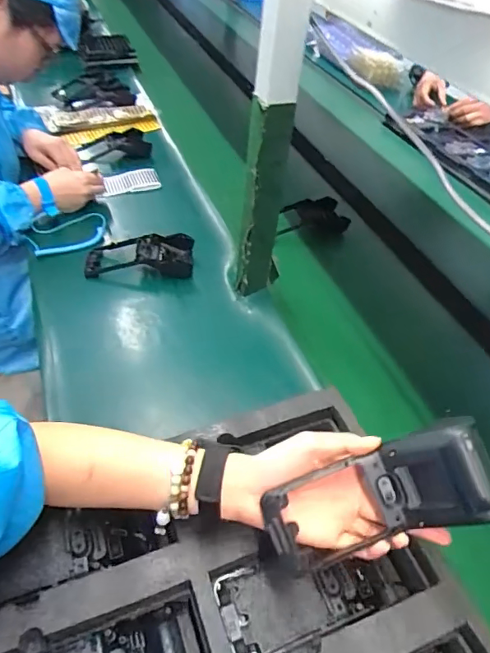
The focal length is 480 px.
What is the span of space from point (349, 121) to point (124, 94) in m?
0.648

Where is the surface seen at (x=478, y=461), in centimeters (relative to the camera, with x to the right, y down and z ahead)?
(17.2, 10.0, 35.3)

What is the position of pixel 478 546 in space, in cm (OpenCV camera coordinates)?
(27.0, 25.4, 55.3)

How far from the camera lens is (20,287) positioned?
100.4 centimetres

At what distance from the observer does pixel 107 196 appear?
981 millimetres

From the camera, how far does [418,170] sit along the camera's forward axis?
1.381m

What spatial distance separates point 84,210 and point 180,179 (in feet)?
0.720

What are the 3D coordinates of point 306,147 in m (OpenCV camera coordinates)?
(0.138, -0.403, 1.077)

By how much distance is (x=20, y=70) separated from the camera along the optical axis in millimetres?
858

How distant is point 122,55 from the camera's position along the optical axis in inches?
60.57

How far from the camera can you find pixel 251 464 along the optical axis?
1.373 feet

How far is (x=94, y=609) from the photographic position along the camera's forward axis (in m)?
0.399

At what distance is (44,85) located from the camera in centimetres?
137.7

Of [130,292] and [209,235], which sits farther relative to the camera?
[209,235]

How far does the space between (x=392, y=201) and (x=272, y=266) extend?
590 mm

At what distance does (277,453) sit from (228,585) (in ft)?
0.433

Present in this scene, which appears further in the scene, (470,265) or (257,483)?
(470,265)

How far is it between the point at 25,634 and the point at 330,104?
1.477 m

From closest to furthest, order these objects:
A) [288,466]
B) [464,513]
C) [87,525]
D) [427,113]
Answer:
1. [464,513]
2. [288,466]
3. [87,525]
4. [427,113]

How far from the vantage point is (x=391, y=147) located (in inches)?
54.47

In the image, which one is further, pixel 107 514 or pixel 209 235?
pixel 209 235

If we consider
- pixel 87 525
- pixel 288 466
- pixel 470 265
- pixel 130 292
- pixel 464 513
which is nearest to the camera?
pixel 464 513

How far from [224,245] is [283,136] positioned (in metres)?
0.291
